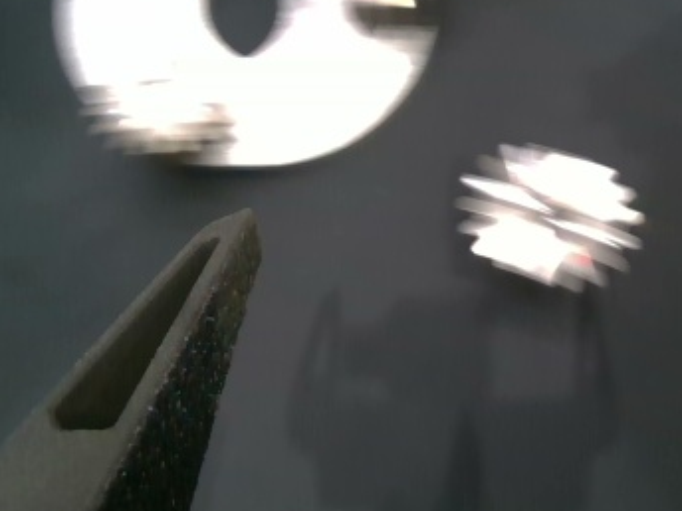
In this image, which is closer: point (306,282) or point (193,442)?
point (193,442)
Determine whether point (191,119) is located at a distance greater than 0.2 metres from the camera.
Yes.
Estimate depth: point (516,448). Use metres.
0.250
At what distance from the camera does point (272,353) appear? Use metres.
0.268
